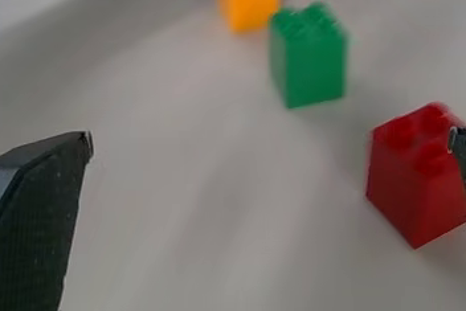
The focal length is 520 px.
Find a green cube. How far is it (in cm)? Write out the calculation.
Position in the image: (307, 43)
Edges: (301, 11), (317, 102)
Apparent size = √((317 - 301)² + (102 - 11)²) = 92 px
Real size ≈ 4.6 cm
Depth = focal length · real size / apparent size = 520 · 4.6 / 92 = 26.0 cm
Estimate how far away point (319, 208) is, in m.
0.21
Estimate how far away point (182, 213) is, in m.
0.21
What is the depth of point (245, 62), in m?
0.30
